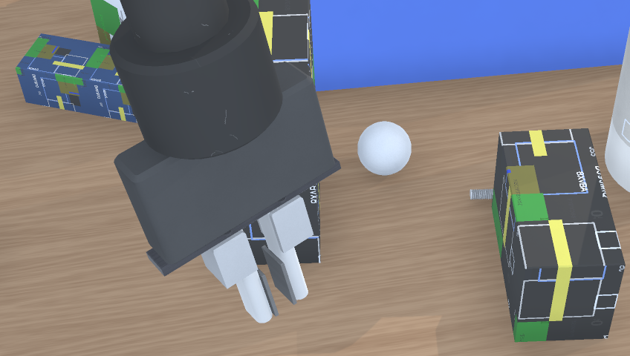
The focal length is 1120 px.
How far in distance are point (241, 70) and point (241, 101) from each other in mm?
16

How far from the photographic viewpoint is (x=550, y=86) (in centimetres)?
89.3

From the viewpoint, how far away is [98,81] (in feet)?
2.834

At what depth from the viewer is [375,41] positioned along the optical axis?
870 millimetres

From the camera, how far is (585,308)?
2.287 feet

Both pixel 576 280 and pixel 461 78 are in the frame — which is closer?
pixel 576 280

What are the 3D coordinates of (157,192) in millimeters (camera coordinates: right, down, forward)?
(-75, 7, 534)

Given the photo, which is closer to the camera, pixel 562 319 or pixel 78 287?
pixel 562 319

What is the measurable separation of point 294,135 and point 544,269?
196 millimetres

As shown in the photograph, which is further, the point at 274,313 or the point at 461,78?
the point at 461,78

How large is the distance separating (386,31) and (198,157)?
37.5 cm

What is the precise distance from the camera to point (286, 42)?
68.8cm

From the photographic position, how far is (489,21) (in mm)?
865

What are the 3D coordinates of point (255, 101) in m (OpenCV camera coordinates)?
(-0.027, -0.035, 0.515)

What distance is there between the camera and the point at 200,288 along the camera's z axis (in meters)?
0.766

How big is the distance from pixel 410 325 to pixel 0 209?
31.8 centimetres

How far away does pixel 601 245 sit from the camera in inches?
26.68
